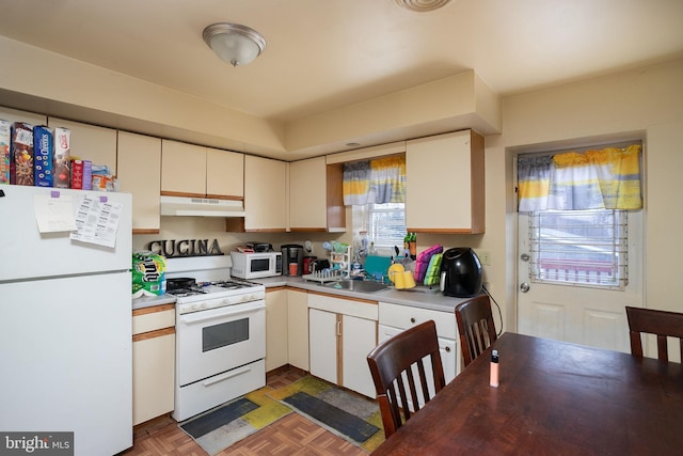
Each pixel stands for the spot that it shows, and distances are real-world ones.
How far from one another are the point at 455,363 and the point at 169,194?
2.37 meters

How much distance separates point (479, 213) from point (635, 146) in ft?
3.36

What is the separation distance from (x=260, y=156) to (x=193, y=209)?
2.95 feet

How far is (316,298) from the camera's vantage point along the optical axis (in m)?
2.84

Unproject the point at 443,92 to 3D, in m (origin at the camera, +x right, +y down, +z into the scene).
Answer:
(0.66, -0.88, 2.20)

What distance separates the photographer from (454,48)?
1842 millimetres

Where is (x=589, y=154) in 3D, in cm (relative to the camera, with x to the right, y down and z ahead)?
(171, -51, 234)

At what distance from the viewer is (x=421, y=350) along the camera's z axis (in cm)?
123

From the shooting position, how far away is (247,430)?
223cm

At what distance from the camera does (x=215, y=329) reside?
250cm

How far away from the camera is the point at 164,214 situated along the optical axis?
2525 millimetres

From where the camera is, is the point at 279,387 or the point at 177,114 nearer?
the point at 177,114

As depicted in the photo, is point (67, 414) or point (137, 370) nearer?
point (67, 414)

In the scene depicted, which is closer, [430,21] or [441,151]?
[430,21]

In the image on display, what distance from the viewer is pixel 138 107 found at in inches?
86.3

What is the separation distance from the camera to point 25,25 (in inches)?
64.5

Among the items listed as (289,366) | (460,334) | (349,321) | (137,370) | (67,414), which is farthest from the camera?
(289,366)

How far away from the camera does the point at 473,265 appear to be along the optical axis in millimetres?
2320

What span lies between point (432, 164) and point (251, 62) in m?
1.42

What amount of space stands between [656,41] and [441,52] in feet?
3.55

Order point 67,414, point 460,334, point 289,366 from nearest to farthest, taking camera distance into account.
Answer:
point 460,334, point 67,414, point 289,366

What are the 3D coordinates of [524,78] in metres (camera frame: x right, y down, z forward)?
(1.19, -0.97, 2.20)

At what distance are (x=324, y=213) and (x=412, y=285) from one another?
111cm
